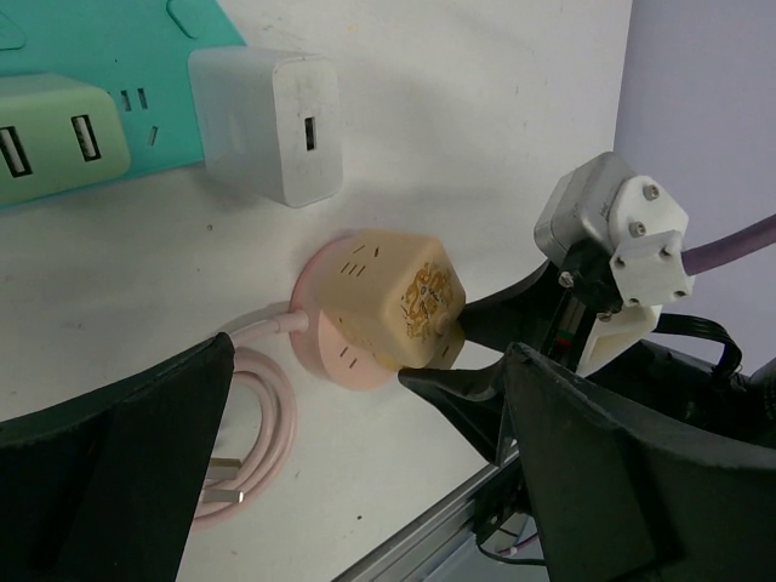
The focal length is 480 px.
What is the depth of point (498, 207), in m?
0.46
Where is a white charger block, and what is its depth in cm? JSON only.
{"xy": [268, 103], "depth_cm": 16.5}
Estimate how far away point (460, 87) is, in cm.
38.1
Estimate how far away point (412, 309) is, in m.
0.25
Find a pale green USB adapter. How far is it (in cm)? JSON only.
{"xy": [63, 142], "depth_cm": 12.8}
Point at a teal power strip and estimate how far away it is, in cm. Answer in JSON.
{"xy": [127, 47], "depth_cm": 17.1}
